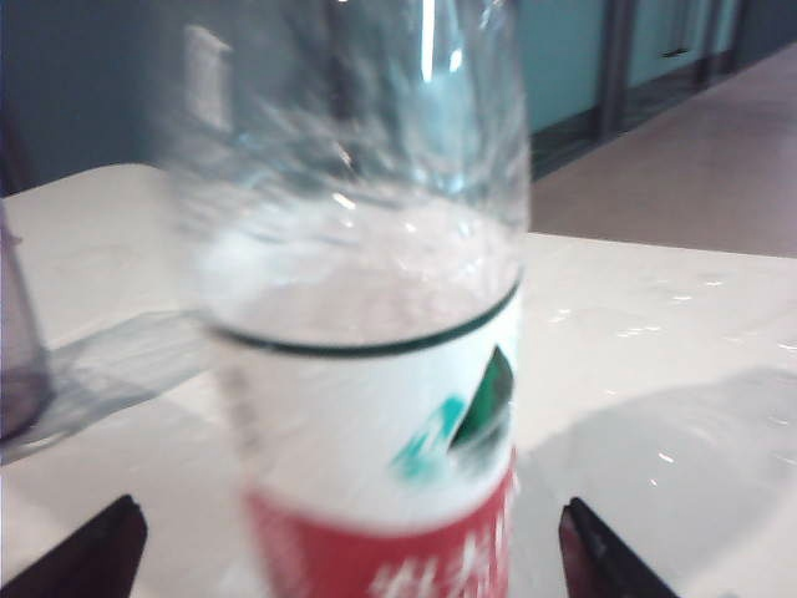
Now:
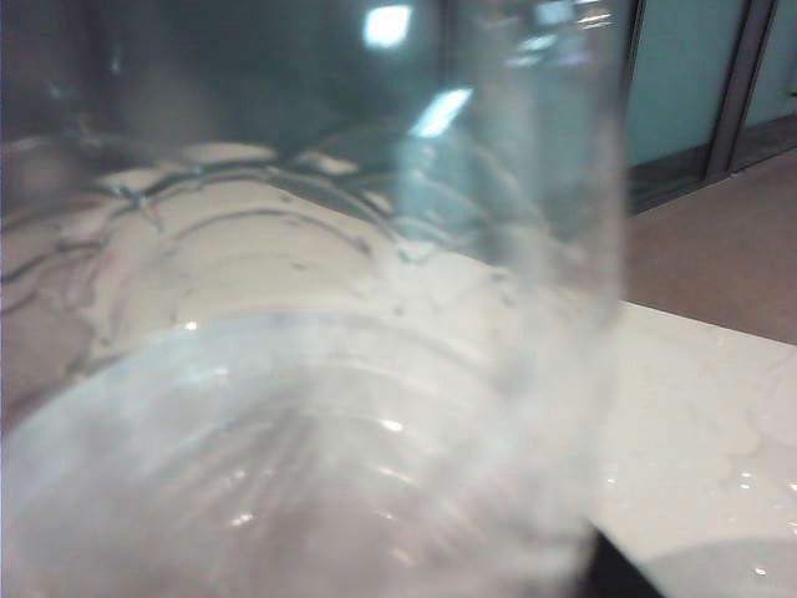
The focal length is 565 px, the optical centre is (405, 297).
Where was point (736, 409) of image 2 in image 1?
[521, 281]
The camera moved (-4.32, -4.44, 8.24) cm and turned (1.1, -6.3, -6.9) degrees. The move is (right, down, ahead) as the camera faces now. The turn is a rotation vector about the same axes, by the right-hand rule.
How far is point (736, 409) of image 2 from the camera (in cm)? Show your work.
Same point in image 1: (521, 281)
Lens distortion: small
Without the rotation = (521, 281) rotated by (-1.1, 6.3, 6.9) degrees = (588, 310)
Disparity in x = 588 - 736 = -148 px
Pixels from centre = 588 - 405 = 183 px
Depth = (focal length * move right - pixels from centre * move ahead) / disparity = (565 * (-4.32) - 183 * 8.24) / (-148) = (-2440.8 - 1507.92) / (-148) = -3948.72 / (-148) = 26.7 cm
